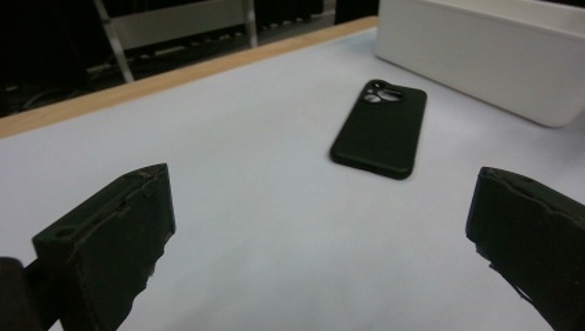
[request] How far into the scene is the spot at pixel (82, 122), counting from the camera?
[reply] ~34.1cm.
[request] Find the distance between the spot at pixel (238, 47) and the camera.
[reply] ~206.4cm.
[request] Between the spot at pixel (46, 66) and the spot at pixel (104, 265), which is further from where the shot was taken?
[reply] The spot at pixel (46, 66).
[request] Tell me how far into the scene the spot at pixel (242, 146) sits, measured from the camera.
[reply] ~30.6cm.
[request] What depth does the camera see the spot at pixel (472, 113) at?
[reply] ~34.9cm.
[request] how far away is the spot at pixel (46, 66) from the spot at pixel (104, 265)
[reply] ~185.5cm.
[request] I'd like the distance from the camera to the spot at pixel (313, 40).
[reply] ~57.9cm.
